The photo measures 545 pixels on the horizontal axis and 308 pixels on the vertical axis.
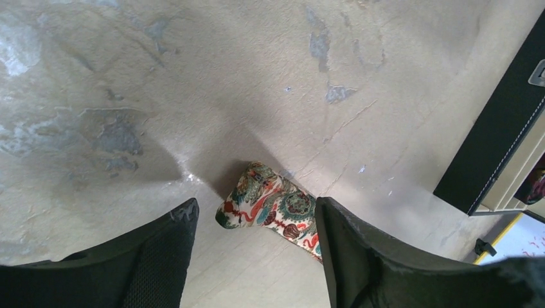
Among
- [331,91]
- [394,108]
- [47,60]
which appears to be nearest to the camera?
[47,60]

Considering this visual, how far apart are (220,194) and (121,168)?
0.06 meters

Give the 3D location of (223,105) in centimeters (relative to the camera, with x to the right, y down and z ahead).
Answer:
(-2.9, -2.8, 15.1)

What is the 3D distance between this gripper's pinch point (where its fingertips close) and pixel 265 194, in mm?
25

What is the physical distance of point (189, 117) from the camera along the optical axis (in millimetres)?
144

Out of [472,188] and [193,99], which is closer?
[193,99]

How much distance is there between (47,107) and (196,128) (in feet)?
0.21

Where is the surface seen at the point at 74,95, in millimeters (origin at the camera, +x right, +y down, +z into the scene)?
(-85, -26, 115)

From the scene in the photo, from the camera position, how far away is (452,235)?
1.603 feet

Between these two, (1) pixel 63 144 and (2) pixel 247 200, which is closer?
(1) pixel 63 144

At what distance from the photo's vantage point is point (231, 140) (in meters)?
0.16

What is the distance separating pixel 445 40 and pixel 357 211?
6.67 inches

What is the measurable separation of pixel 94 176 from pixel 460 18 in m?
0.28

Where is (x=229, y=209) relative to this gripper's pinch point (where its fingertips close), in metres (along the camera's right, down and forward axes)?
(-0.020, 0.007, 0.017)

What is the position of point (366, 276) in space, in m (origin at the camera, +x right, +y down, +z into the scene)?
(0.025, 0.033, 0.076)

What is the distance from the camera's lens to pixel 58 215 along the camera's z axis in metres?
0.13

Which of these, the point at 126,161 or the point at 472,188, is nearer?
the point at 126,161

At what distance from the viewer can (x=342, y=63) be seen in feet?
0.59

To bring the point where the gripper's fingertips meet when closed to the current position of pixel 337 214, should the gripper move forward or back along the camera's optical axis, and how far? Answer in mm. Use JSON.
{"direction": "back", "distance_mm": 31}

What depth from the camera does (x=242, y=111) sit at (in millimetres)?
159

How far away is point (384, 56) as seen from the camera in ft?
0.65

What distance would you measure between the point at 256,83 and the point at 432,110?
195 mm

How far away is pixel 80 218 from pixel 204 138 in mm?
74

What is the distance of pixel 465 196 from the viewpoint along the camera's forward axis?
12.76 inches

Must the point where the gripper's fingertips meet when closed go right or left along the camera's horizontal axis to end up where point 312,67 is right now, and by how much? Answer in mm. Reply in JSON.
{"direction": "right", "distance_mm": 30}

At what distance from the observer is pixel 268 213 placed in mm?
182

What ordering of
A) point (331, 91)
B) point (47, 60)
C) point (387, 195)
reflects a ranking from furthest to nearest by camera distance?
point (387, 195) > point (331, 91) > point (47, 60)
